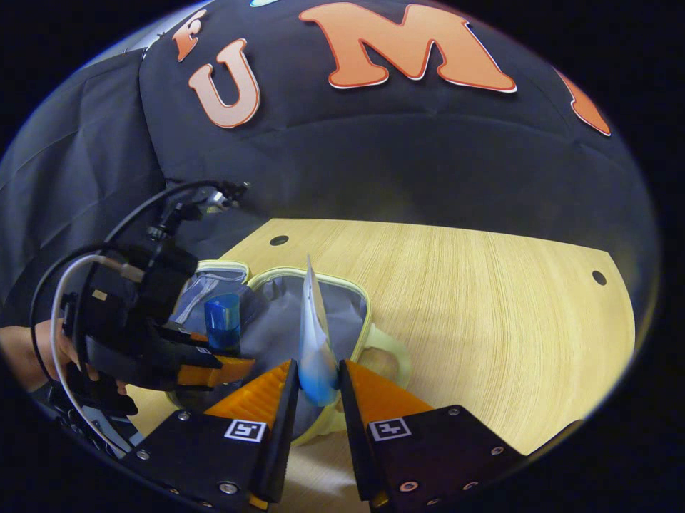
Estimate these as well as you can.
- relative depth the spot at pixel (296,101) wrt the spot at pixel (262,423): 0.343m
- the spot at pixel (307,163) compared to the spot at pixel (416,162), nearer: The spot at pixel (416,162)
- closer to viewer the spot at pixel (211,117) vs the spot at pixel (262,283): The spot at pixel (262,283)
- range the spot at pixel (296,101) to the spot at pixel (309,177): 0.228m
- estimated 3D distance, the spot at pixel (307,163) to the spot at pixel (416,162): 0.258m
- the spot at pixel (211,117) to the spot at pixel (262,283) dist: 0.548m
